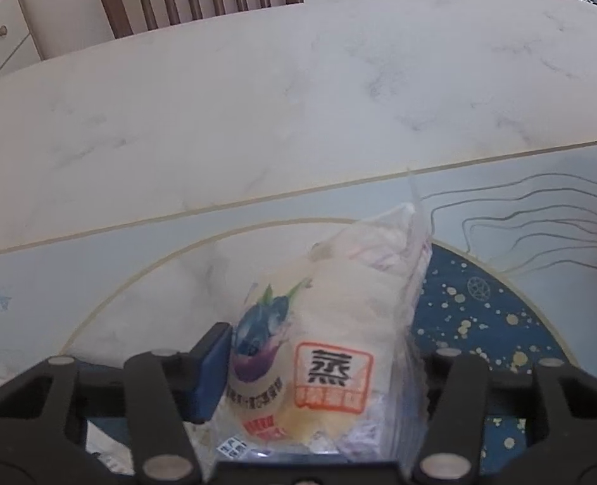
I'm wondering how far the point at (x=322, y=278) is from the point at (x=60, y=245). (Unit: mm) 209mm
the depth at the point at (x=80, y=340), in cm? 21.3cm
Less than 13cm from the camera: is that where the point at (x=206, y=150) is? no
